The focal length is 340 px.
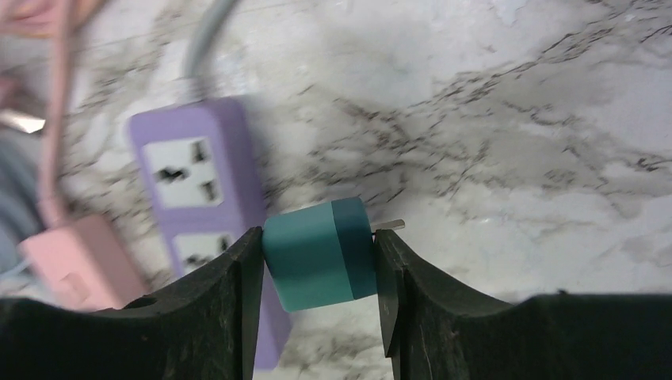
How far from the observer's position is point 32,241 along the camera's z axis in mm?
201

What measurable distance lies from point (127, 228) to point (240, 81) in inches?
4.98

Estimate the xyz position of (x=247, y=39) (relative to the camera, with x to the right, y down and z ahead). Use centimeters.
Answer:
(-4.4, -7.5, 16.7)

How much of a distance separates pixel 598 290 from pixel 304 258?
0.166 m

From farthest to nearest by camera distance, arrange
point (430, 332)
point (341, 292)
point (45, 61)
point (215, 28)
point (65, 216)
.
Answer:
point (65, 216), point (45, 61), point (215, 28), point (341, 292), point (430, 332)

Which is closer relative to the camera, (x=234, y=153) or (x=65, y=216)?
(x=234, y=153)

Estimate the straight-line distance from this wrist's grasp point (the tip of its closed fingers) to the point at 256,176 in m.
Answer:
0.060

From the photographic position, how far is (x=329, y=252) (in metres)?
0.139

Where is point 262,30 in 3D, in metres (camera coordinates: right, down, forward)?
(-0.036, -0.078, 0.164)

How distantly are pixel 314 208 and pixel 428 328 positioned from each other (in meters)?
0.090

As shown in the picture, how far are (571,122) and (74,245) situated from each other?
27.2 cm

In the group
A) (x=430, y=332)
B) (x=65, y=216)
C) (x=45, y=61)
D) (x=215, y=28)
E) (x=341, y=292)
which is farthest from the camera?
(x=65, y=216)

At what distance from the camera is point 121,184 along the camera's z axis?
209 mm

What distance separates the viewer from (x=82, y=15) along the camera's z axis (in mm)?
167

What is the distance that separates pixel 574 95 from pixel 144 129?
19.8 centimetres

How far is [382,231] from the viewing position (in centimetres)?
13.5

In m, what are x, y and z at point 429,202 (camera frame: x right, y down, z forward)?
(0.048, 0.005, 0.183)

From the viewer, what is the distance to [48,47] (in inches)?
7.20

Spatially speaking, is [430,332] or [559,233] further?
[559,233]

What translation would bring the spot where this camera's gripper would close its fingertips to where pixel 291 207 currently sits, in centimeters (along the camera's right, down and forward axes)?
(-2.0, -0.9, 4.8)

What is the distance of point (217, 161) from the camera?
0.524 feet

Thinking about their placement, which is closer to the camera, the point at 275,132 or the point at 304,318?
the point at 275,132

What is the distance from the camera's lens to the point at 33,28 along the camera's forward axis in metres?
0.169

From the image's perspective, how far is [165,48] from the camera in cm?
17.5

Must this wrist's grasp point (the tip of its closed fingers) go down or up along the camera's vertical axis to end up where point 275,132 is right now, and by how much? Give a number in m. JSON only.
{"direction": "up", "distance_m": 0.050}

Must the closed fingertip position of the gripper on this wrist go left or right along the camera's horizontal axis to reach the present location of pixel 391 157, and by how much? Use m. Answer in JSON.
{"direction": "right", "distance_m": 0.034}

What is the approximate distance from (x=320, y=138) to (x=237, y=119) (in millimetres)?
43
